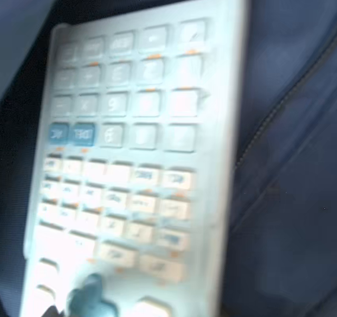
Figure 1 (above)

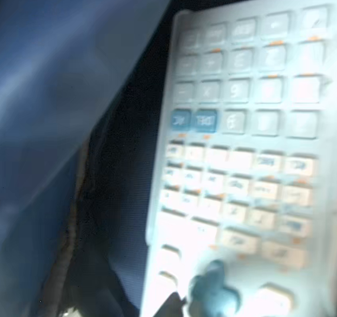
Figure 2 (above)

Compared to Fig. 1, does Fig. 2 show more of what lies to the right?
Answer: no
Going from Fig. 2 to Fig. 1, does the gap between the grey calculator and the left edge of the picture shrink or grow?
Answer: shrink
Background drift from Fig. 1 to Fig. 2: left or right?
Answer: right
